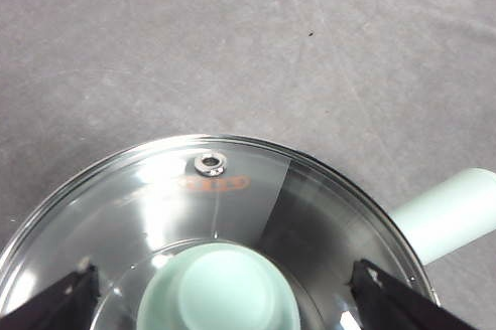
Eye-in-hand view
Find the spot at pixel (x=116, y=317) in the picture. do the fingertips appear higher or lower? The fingertips are higher in the picture.
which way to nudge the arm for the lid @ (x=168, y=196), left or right Looks like left.
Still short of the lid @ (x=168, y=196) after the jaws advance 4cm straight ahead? yep
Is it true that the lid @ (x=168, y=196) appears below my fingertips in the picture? Nope.
